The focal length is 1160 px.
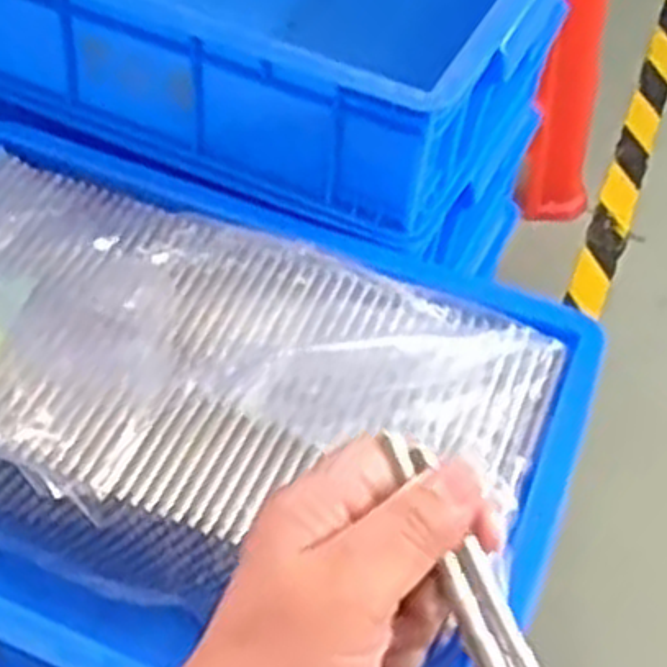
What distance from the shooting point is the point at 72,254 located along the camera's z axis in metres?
0.668

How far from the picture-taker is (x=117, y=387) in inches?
24.32

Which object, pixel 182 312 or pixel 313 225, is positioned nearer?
pixel 182 312

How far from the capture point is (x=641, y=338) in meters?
1.194

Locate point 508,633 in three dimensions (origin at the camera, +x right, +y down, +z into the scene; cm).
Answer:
(5.4, 9.3, 36.6)

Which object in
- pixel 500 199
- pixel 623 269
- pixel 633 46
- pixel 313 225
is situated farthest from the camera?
pixel 633 46

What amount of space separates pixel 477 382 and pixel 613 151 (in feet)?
2.721

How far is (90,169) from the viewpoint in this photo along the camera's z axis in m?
0.740

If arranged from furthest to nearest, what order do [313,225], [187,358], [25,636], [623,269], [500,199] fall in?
[623,269]
[500,199]
[313,225]
[187,358]
[25,636]

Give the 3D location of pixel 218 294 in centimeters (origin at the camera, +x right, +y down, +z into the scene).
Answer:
(-6.6, -2.2, 65.6)

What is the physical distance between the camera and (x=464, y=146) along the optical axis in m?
0.701

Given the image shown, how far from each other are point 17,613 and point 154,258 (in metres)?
0.203

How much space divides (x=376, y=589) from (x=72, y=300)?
347 millimetres

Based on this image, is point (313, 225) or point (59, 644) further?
point (313, 225)

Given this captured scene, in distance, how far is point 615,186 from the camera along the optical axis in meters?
1.345

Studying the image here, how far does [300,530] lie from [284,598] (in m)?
0.024

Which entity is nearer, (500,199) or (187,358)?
(187,358)

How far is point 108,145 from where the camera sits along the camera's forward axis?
766 millimetres

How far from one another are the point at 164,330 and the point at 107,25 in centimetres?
19.9

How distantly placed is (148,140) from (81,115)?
56mm

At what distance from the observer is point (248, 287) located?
25.80 inches

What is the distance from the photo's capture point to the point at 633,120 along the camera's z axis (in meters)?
1.425

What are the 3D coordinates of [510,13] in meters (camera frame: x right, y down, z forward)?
(0.105, -0.190, 0.690)
